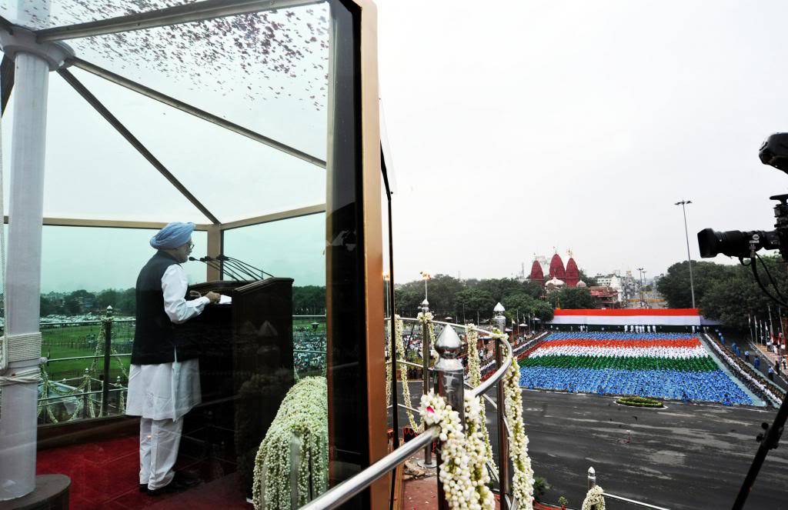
<question>Tell me how far into the scene the man in blue turban at (164,358) sits, measured from the camera.
A. 2.9 m B. 1.5 m</question>
<answer>A.</answer>
<question>Tell me how far into the scene the microphone at (244,264) sits, measured from the camera.
A. 1.6 m B. 3.0 m</question>
<answer>B.</answer>
<question>Tell me how far into the scene the black shoe at (177,484) sits, measured from the camera.
A. 12.1 m B. 2.9 m C. 4.7 m D. 7.6 m</question>
<answer>B.</answer>
<question>Tell me how far into the scene the point at (184,132) sits, measured from the camera.
A. 2.8 m B. 1.4 m</question>
<answer>A.</answer>
<question>Tell me how far into the scene the point at (292,251) sits, measured from the camera.
A. 3.1 m B. 4.8 m</question>
<answer>A.</answer>
<question>Tell me how far into the scene the point at (272,69) sits, measured from the camera.
A. 2.0 m B. 6.8 m C. 3.0 m D. 4.5 m</question>
<answer>C.</answer>
<question>How much is the distance from the man in blue turban at (164,358) to the microphone at (244,264)?
A. 0.7 m B. 1.2 m</question>
<answer>A.</answer>
<question>Is the point at (215,188) at less than 1 m from the camera?
A. No B. Yes</question>
<answer>A.</answer>
